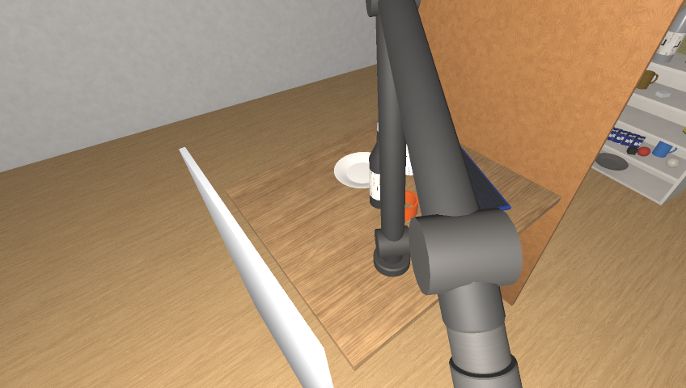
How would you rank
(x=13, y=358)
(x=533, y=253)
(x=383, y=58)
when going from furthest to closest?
(x=13, y=358) → (x=533, y=253) → (x=383, y=58)

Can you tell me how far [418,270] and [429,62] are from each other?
0.278 metres

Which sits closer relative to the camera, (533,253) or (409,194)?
(409,194)

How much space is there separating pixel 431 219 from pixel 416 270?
0.065m

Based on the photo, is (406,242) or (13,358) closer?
(406,242)

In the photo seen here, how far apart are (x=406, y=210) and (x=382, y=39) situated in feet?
1.831

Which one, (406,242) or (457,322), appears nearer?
(457,322)

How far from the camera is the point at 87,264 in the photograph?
2.049 metres

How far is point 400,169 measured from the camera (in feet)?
2.439

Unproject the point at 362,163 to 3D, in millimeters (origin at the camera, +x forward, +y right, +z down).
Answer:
(1288, 74, -118)

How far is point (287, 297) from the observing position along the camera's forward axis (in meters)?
0.652

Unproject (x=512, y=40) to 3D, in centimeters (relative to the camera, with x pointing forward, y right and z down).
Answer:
(109.0, 55.6, -50.6)

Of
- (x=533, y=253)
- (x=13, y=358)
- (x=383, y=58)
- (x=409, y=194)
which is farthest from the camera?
(x=13, y=358)

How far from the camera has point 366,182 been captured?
1.206 m

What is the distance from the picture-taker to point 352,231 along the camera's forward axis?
1.044m

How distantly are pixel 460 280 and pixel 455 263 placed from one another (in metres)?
0.020

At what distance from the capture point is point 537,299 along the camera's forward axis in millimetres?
1696

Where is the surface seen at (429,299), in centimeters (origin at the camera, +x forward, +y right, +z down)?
(85.9, 22.5, 27.3)

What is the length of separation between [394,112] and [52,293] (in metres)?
2.288

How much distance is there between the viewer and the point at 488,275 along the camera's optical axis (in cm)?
30.5

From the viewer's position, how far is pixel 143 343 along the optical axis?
1661 millimetres

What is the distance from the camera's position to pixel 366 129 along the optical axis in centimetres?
147.1

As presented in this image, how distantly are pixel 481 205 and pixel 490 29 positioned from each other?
60.5 cm
